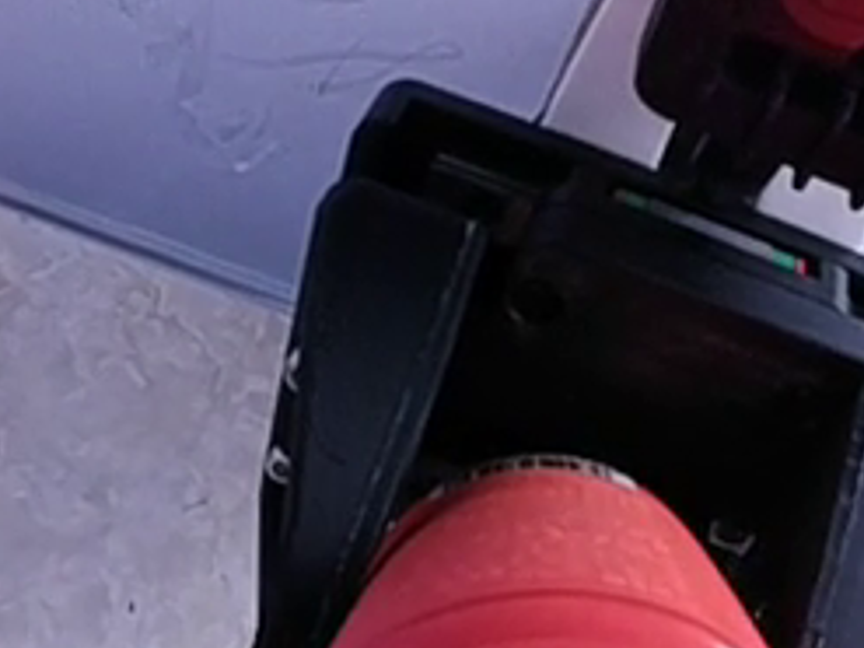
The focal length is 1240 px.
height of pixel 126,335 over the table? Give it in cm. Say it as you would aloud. Zero centimetres
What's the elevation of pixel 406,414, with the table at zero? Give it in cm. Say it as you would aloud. Thirty-three centimetres
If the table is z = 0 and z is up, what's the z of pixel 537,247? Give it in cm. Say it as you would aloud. Thirty-four centimetres
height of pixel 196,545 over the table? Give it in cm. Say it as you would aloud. Zero centimetres
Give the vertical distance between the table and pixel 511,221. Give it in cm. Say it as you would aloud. Thirty-four centimetres
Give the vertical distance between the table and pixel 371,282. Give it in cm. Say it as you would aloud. Thirty-four centimetres
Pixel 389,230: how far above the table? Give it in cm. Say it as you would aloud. Thirty-four centimetres
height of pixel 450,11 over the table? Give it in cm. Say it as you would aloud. Seventeen centimetres
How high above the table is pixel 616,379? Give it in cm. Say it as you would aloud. Thirty-three centimetres
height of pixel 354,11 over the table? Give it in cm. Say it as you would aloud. Fourteen centimetres
